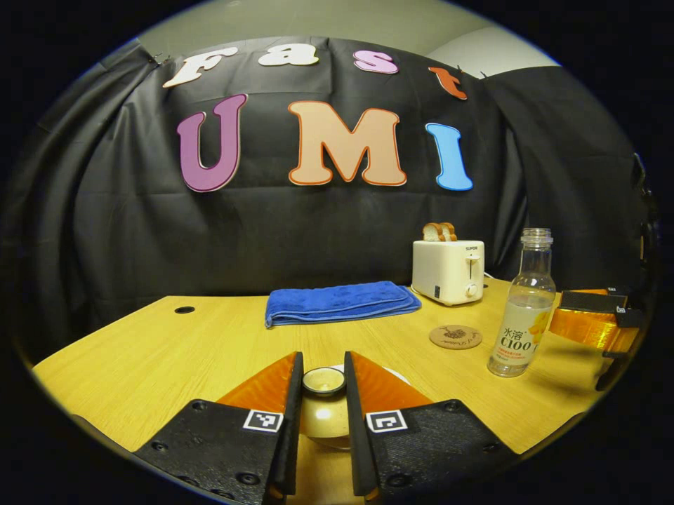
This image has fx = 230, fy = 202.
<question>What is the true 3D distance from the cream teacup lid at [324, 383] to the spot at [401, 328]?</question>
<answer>29.2 cm</answer>
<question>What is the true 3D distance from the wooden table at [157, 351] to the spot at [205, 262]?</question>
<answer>37.1 cm</answer>
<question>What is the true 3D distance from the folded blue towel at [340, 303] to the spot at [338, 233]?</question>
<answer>22.5 cm</answer>
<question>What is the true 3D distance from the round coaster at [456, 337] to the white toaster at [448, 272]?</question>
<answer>19.2 cm</answer>
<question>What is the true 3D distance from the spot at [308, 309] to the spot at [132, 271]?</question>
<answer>53.8 cm</answer>
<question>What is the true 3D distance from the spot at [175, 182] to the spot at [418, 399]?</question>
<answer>73.4 cm</answer>
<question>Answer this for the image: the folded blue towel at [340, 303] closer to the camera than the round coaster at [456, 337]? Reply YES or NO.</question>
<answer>NO</answer>
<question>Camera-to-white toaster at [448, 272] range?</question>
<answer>44.1 cm</answer>
